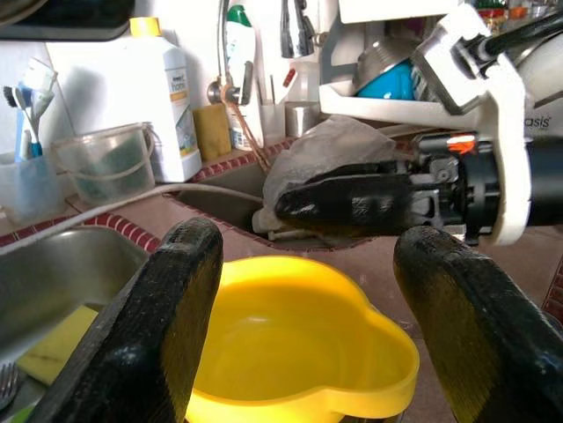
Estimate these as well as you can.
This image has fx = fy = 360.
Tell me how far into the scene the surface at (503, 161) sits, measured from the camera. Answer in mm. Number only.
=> 162
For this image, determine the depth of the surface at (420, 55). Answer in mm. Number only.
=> 169
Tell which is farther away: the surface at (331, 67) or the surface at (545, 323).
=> surface at (331, 67)
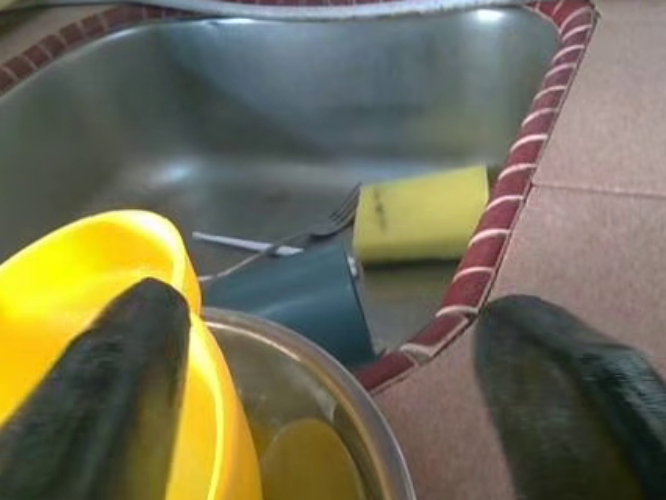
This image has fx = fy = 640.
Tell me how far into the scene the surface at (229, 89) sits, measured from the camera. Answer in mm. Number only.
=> 503
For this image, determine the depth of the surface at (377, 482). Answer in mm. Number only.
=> 126
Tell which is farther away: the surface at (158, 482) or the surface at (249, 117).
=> surface at (249, 117)
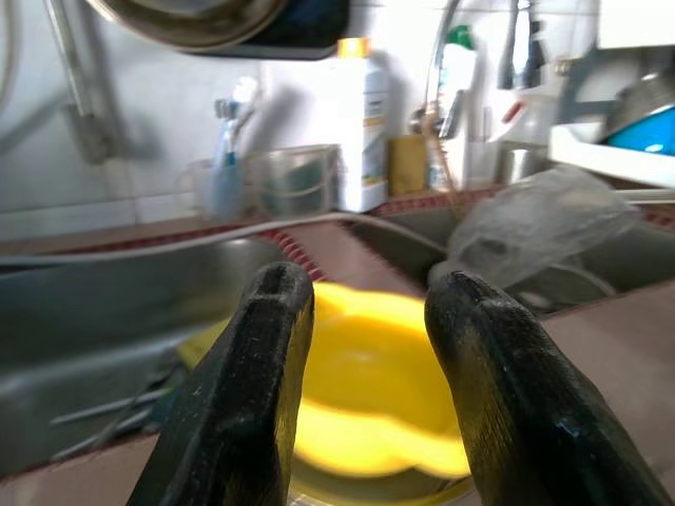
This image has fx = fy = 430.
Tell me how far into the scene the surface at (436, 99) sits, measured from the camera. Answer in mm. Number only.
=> 657
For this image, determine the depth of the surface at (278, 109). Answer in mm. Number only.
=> 602
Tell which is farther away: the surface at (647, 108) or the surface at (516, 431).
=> surface at (647, 108)
